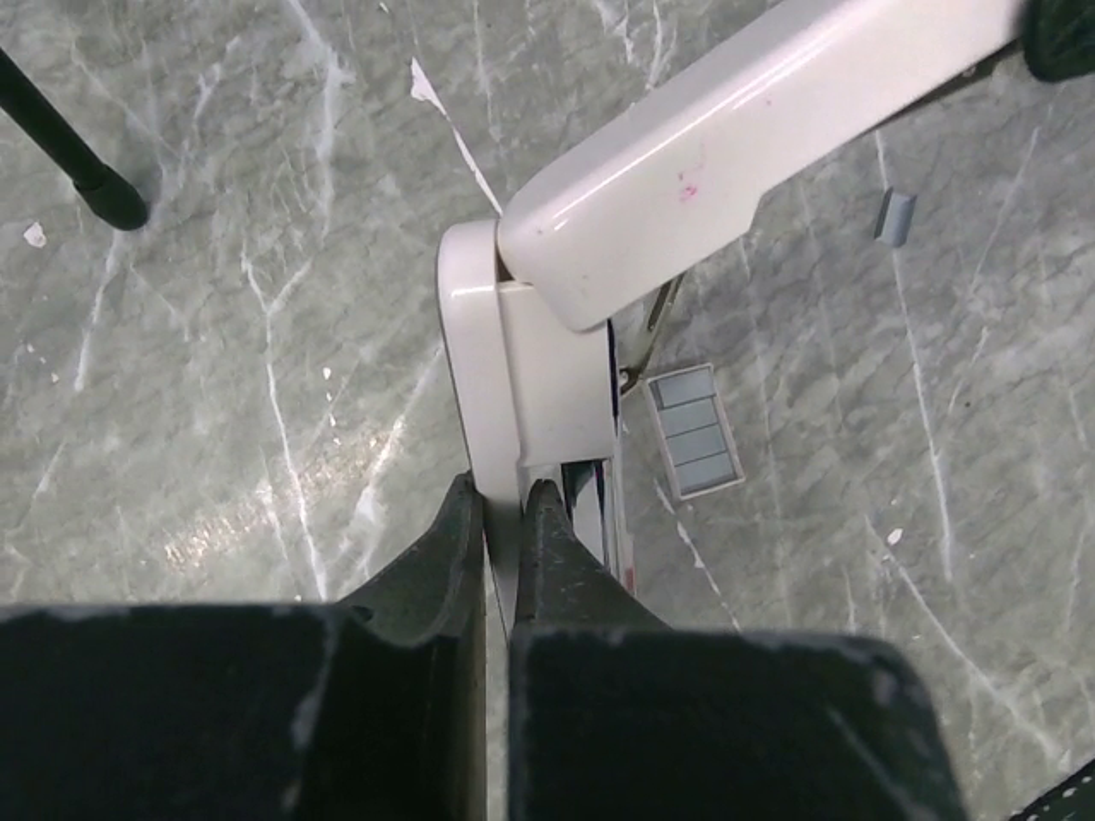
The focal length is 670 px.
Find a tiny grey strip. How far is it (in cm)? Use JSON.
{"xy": [893, 214], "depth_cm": 31.6}
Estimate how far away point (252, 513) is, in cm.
27.9
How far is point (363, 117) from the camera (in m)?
0.297
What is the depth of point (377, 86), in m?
0.299
